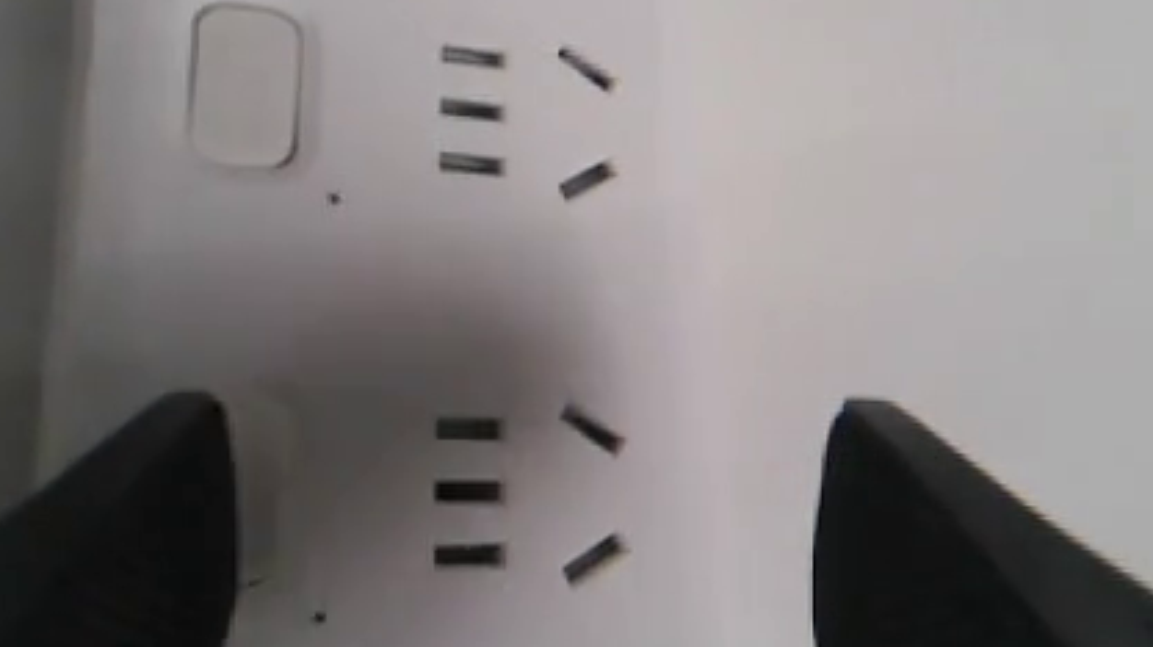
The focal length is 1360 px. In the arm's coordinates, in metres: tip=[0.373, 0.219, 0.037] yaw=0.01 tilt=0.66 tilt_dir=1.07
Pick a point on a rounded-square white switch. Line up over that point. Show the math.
Rounded-square white switch: at (247, 45)
Going straight down, the gripper lands at: (459, 553)
Offset right in the image ≈ -0.023 m
Offset up in the image ≈ 0.050 m
Image right, in the arm's axes = (cos(yaw), sin(yaw)) = (cos(0.01), sin(0.01)) = (1.000, 0.010)
Image up, in the arm's axes = (-sin(yaw), cos(yaw)) = (-0.010, 1.000)
Move = offset right × image right + offset up × image up = -0.023 × (1.000, 0.010) + 0.050 × (-0.010, 1.000) = (-0.024, 0.050) m
New position = tip + move = (0.373, 0.219) + (-0.024, 0.050) = (0.349, 0.269) m
Length of the move = √((-0.024)² + 0.050²) = 0.055 m
Lined up to begin with (within 0.02 m)? 0.055 ≥ 0.02, so no
